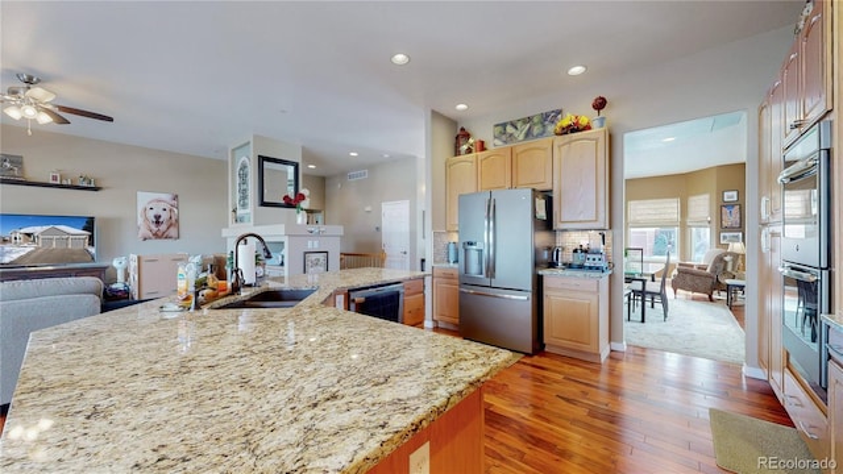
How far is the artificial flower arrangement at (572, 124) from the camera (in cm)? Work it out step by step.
Endpoints: (553, 129), (591, 122)
True size ≈ 39.8 cm
Apparent size = √((591 − 553)² + (129 − 122)²) = 39 px
Focal length ≈ 330 px
Distance from the camera = focal length × true size / apparent size = 330 × 39.8 / 39 = 336.8 cm
